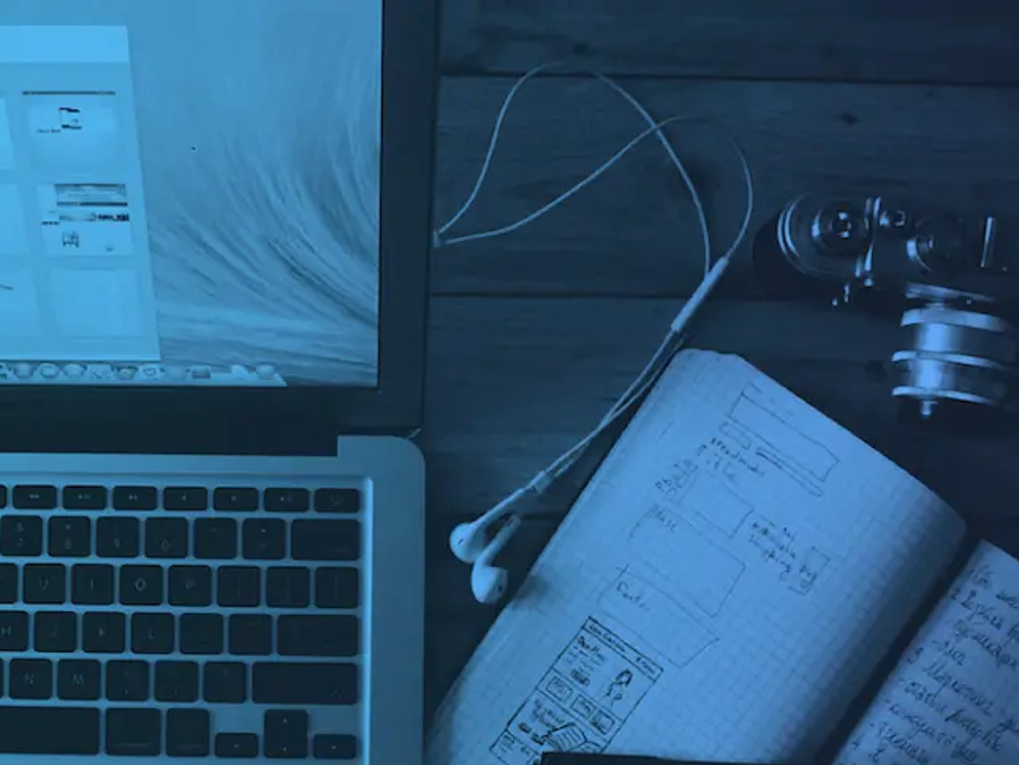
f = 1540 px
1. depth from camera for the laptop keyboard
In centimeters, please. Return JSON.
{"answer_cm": 58.0}
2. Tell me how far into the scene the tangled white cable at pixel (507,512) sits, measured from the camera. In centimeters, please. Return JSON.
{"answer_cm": 61.6}
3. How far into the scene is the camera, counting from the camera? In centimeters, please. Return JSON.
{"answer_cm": 58.3}
